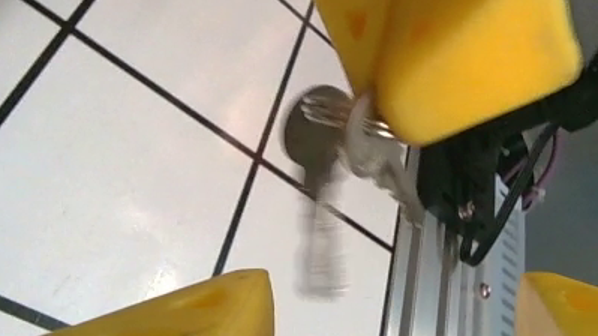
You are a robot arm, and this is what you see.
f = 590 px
Prompt: In the left-right direction, how far is the key seen at (325, 275) from the fingers, in cm? Positive means right.
Response: -3.1

Prompt: How far ahead of your fingertips is the key seen at (325, 275), counting only the way the gripper faces, in cm?
Response: 14.8

